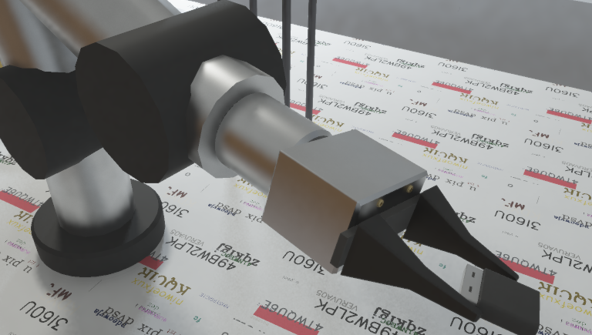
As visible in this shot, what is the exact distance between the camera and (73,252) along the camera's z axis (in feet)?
1.950

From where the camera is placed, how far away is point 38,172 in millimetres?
538

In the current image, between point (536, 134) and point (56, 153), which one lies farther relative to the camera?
point (536, 134)

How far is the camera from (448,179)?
0.767m

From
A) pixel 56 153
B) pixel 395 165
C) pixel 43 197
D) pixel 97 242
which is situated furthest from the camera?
pixel 43 197

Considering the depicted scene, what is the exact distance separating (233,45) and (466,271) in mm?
228

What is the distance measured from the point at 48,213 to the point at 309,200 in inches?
16.81

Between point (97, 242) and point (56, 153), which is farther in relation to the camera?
point (97, 242)

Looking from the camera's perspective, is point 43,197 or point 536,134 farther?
point 536,134

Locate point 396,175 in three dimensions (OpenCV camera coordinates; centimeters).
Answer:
(6.2, 0.5, 34.6)

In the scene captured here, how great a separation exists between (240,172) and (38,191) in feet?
1.499

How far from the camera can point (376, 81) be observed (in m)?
1.000

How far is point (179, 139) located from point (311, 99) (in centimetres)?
47.2

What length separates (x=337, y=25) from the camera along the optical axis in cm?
131.3

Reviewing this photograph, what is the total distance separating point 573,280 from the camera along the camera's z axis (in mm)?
618

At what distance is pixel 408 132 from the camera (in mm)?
862

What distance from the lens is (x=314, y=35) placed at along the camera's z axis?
782 millimetres

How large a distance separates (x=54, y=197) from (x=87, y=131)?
0.368 ft

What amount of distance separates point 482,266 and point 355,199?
0.093 m

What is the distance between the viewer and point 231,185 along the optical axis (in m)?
0.749

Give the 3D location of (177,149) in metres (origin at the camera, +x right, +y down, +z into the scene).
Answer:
(-0.081, -0.012, 0.391)

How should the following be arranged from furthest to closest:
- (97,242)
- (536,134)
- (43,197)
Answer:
(536,134)
(43,197)
(97,242)

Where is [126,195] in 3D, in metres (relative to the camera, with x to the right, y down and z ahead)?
(-0.184, 0.031, 0.620)
